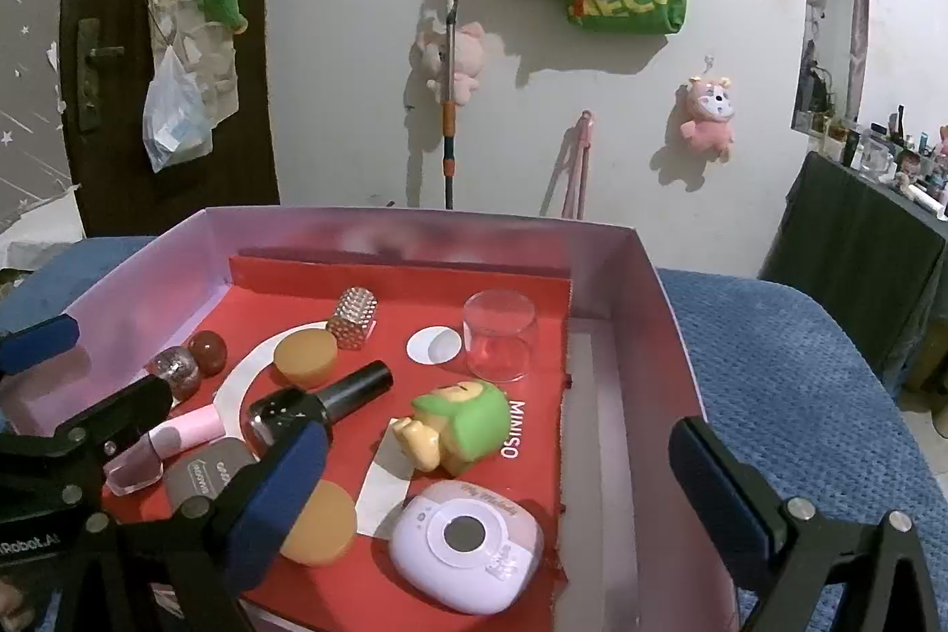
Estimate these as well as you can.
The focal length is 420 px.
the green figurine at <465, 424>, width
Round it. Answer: About 3 cm.
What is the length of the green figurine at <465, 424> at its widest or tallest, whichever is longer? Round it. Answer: About 5 cm.
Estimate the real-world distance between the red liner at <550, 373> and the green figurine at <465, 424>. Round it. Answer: About 8 cm.
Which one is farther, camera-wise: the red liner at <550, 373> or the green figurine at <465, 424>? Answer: The red liner.
